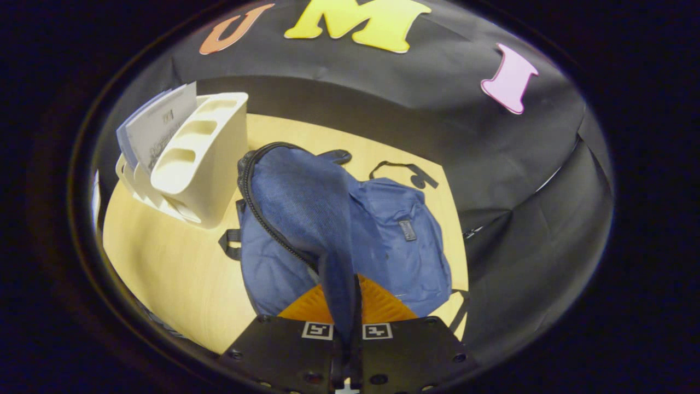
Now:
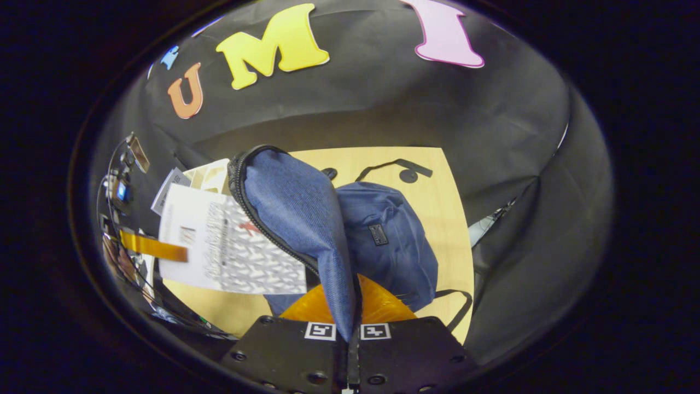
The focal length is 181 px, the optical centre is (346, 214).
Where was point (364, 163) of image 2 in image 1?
[379, 157]
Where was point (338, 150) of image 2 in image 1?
[352, 136]
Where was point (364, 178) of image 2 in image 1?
[377, 171]
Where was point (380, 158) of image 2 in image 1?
[393, 157]
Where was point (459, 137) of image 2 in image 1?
[460, 162]
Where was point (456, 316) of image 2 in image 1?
[457, 314]
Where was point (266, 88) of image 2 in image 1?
[320, 48]
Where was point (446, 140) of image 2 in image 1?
[448, 161]
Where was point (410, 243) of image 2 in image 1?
[433, 242]
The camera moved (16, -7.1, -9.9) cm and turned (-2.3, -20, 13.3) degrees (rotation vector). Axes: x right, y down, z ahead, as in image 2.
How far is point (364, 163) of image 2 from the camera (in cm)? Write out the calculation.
In image 1: (379, 157)
Lens distortion: too large to triangulate
Estimated depth ≈ 55.8 cm
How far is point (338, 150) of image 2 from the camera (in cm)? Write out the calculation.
In image 1: (352, 136)
Lens distortion: too large to triangulate
Estimated depth ≈ 60.8 cm
